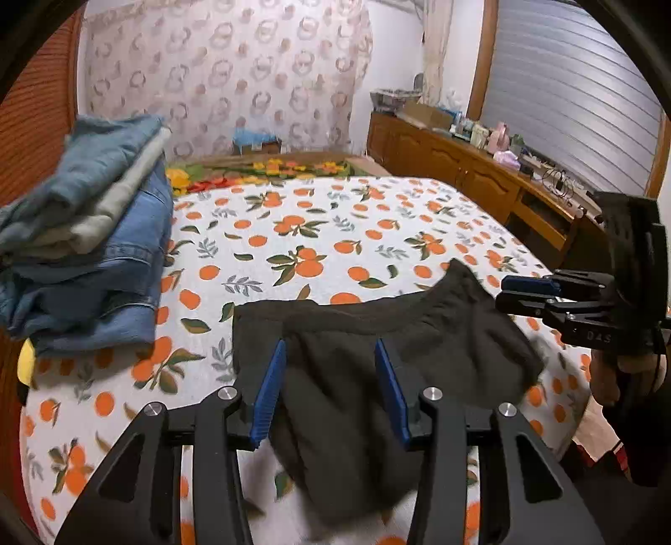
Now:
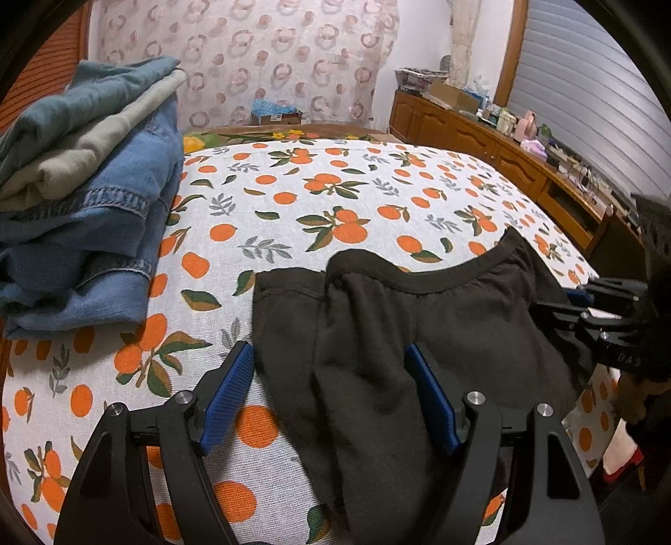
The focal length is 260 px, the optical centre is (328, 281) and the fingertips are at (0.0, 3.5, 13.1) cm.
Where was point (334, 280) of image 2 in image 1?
[292, 318]
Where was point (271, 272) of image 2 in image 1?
[245, 305]
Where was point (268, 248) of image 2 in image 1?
[244, 284]
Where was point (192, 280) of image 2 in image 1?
[188, 310]
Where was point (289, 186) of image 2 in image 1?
[261, 229]
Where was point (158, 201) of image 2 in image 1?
[158, 249]
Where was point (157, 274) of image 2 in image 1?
[161, 307]
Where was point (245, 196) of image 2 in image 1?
[225, 240]
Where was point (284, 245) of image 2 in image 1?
[256, 281]
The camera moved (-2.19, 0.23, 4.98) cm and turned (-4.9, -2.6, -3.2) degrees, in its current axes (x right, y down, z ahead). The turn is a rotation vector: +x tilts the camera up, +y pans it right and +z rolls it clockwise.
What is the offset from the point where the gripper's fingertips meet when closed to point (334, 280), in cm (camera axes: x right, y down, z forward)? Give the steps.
Match in image 1: (292, 318)
Lens distortion: small
Corrected for the turn = (292, 318) rotated by (4.9, 2.6, 3.2) degrees = (303, 294)
Parallax in x = 303 - 334 = -31 px
Pixels from centre = 303 - 328 = -25 px
Depth = (focal length * move right - pixels from centre * move ahead) / parallax = (260 * (-2.19) - (-25) * 4.98) / (-31) = (-569.4 - (-124.5)) / (-31) = -444.9 / (-31) = 14.4 cm
Right of the camera = (x - centre x) * depth / focal length = (334 - 328) * 14.4 / 260 = 0.3 cm
Down from the camera = (y - centre y) * depth / focal length = (280 - 281) * 14.4 / 260 = -0.1 cm
Offset = (right, down, depth) - fingertips = (0.3, -0.1, 14.4) - (0.0, 3.5, 13.1) = (0.3, -3.6, 1.3) cm
Would closing now pinch that exact spot? no
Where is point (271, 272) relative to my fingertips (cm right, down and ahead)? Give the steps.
Match in image 1: (245, 305)
Lens distortion: too large to triangulate
Depth by eye: about 14.5 cm
Right of the camera = (x - centre x) * depth / focal length = (271 - 328) * 14.5 / 260 = -3.2 cm
Down from the camera = (y - centre y) * depth / focal length = (272 - 281) * 14.5 / 260 = -0.5 cm
Offset = (right, down, depth) - fingertips = (-3.2, -0.5, 14.5) - (0.0, 3.5, 13.1) = (-3.2, -4.0, 1.4) cm
Would closing now pinch that exact spot? no
